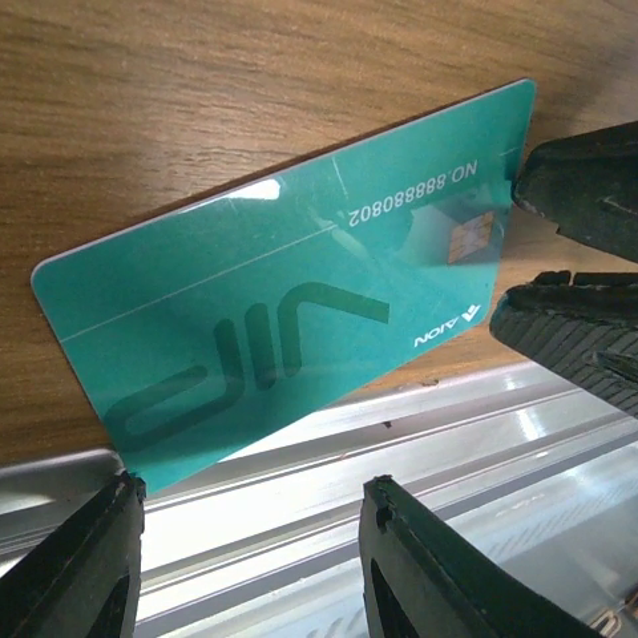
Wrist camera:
Query: How should the jaws travel relative to themselves to get to the teal credit card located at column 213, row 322?
Result: 1 centimeter left, 4 centimeters up, 0 centimeters forward
